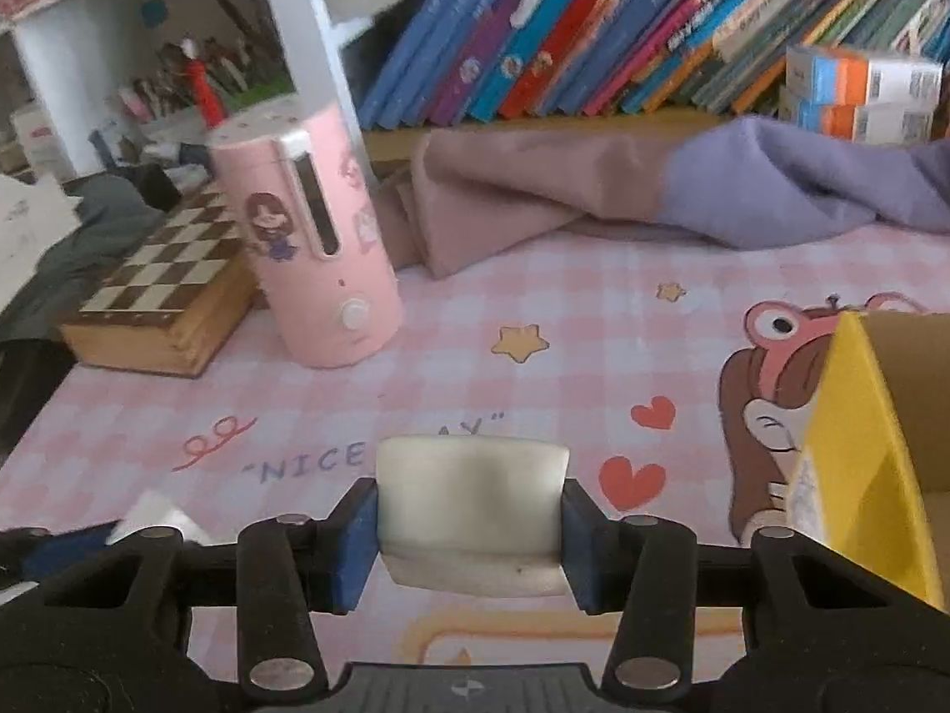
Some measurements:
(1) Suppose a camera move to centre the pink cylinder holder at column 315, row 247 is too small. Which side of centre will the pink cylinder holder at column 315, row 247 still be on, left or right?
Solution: left
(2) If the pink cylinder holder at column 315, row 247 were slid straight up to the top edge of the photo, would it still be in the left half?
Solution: yes
